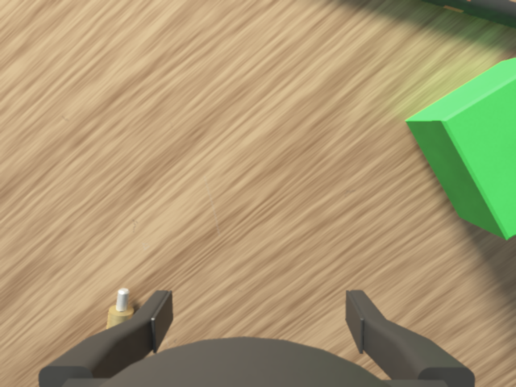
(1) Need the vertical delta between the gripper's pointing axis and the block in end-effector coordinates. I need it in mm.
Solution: up by 62
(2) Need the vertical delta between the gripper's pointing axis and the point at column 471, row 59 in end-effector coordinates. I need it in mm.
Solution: up by 101
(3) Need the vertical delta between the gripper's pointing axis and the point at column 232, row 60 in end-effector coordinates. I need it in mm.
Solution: up by 101
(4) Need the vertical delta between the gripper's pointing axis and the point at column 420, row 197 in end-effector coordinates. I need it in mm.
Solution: up by 37
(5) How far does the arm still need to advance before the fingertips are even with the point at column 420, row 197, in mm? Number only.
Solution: 44
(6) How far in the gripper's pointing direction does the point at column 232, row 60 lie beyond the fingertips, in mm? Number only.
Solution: 42
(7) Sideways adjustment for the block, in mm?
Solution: right by 81
